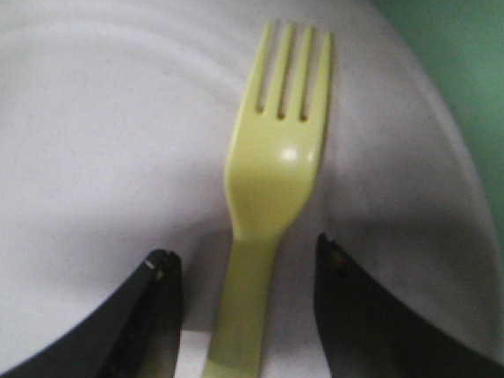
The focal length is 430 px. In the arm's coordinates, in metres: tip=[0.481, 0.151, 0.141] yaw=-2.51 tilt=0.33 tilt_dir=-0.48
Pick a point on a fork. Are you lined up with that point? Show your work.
Fork: at (266, 207)
Where the gripper would land: (250, 275)
Gap right in the image ≈ 0.005 m
Gap up in the image ≈ 0.020 m
Image right, in the arm's axes = (cos(yaw), sin(yaw)) = (cos(-2.51), sin(-2.51)) = (-0.807, -0.590)
Image up, in the arm's axes = (-sin(yaw), cos(yaw)) = (0.590, -0.807)
Move = gap right * image right + gap up * image up = 0.005 * (-0.807, -0.590) + 0.020 * (0.590, -0.807) = (0.008, -0.019) m
New position = tip + move = (0.481, 0.151) + (0.008, -0.019) = (0.489, 0.132) m
Length of the move = sqrt(0.008^2 + (-0.019)^2) = 0.021 m
Lined up (within 0.02 m)? 0.021 >= 0.02, so no
